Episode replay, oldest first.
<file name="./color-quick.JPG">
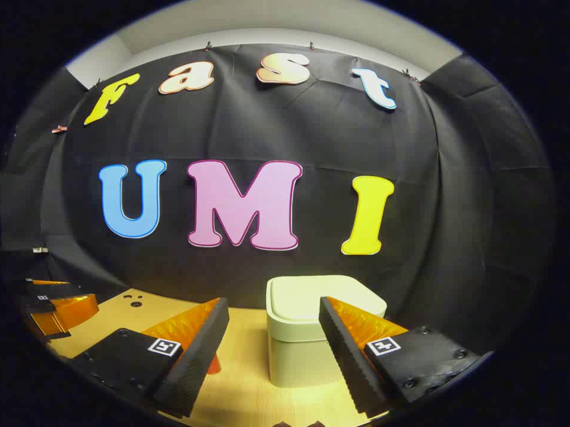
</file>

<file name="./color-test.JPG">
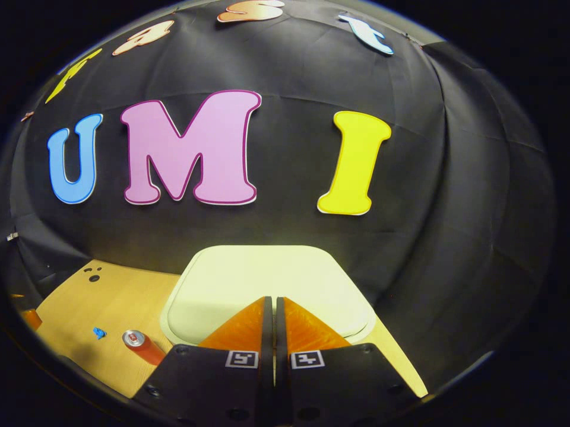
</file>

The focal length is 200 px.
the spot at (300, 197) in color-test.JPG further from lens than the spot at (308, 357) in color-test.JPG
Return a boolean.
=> True
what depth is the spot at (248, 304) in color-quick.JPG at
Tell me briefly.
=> About 64.7 cm from the camera.
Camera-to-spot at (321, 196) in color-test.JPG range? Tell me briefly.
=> The depth is 45.2 cm.
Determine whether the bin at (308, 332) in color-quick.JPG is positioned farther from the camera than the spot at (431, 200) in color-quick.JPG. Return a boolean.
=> False
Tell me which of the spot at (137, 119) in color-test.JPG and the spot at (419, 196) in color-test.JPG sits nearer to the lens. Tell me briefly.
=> The spot at (137, 119) in color-test.JPG is nearer.
